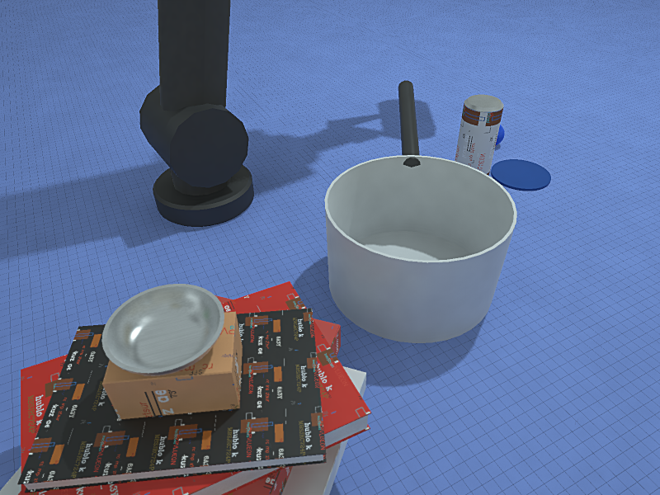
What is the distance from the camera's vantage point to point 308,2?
1.66 metres

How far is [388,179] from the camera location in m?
0.62

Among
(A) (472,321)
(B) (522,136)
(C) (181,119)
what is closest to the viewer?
(A) (472,321)

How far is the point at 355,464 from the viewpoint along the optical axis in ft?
1.41

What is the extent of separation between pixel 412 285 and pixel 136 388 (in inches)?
10.13

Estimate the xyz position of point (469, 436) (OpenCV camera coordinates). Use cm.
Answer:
(12.5, 16.8, 44.8)

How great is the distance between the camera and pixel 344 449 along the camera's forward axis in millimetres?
436

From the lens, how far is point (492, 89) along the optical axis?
1.06m

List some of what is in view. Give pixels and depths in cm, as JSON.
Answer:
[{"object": "bowl", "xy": [163, 329], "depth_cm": 36.5}, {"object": "can", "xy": [478, 131], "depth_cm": 68.8}, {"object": "coaster", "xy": [520, 175], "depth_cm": 78.4}, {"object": "book", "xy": [190, 440], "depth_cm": 34.8}]

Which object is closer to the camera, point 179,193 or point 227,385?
point 227,385

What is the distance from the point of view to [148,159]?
84.6 centimetres

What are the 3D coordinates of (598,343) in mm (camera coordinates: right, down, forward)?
(282, 101, 528)

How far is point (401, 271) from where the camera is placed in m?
0.47

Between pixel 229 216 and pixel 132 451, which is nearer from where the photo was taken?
pixel 132 451

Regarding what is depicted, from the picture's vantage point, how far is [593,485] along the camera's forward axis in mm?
412

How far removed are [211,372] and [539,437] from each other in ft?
0.98

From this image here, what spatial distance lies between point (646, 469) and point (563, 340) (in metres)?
0.14

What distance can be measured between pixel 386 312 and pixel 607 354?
232mm
